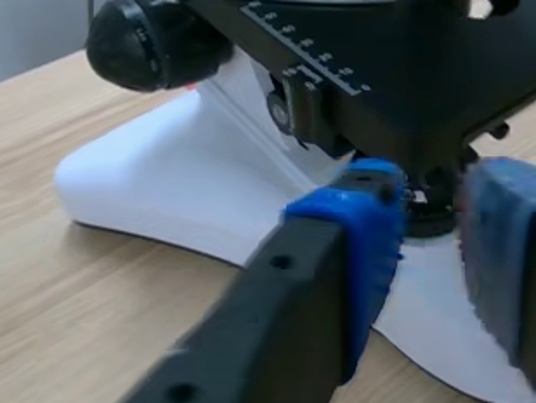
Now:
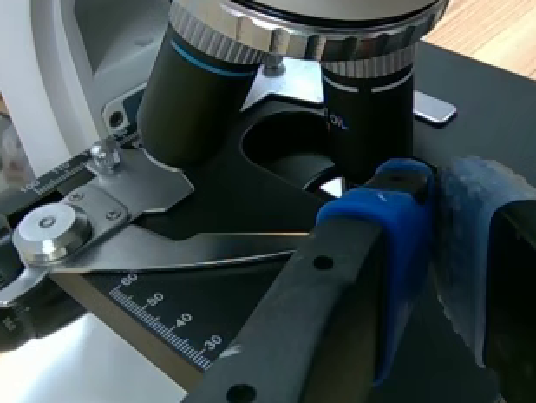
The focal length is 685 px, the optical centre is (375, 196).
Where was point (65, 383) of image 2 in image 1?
[180, 139]
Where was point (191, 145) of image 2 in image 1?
out of view
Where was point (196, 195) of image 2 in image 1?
out of view
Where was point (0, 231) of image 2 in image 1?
out of view
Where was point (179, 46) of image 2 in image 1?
out of view
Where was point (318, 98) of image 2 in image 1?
out of view
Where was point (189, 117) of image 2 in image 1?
out of view
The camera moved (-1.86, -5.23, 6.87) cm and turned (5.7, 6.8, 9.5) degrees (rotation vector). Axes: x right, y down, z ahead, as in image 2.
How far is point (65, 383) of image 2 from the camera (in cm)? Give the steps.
In image 1: (180, 139)
Lens distortion: small
Without the rotation = (180, 139) rotated by (-5.7, -6.8, -9.5) degrees = (88, 247)
Shift in y = 247 − 383 = -136 px
Pixels from centre = 247 − 196 = 51 px
Depth = (focal length × move down − pixels from centre × move ahead) / shift = (685 × (-5.23) − 51 × 6.87) / (-136) = (-3582.55 − 350.37) / (-136) = -3932.92 / (-136) = 28.9 cm
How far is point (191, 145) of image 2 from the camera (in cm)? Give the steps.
In image 1: out of view, so can't triangulate
Depth by eye ≈ 16.9 cm
